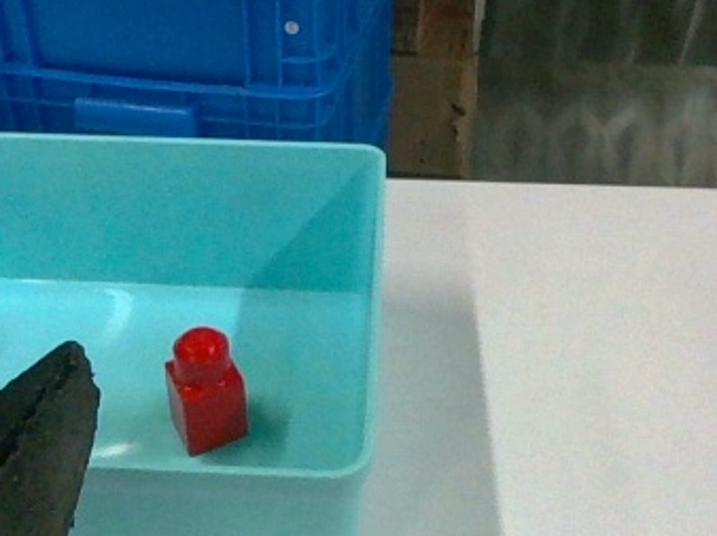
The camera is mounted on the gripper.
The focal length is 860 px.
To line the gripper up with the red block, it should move 8 cm to the left and 20 cm down.
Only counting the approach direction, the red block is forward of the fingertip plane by 22 cm.
